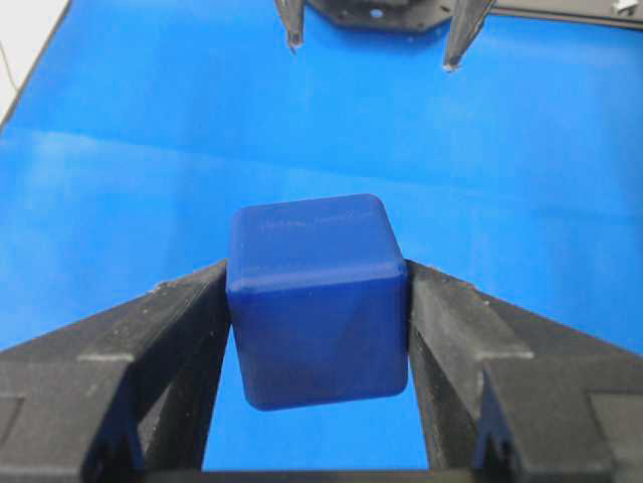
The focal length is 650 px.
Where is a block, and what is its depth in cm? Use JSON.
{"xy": [316, 303], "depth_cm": 13.3}
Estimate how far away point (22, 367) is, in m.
0.09
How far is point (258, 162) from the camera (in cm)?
53.9
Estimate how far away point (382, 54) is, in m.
0.62
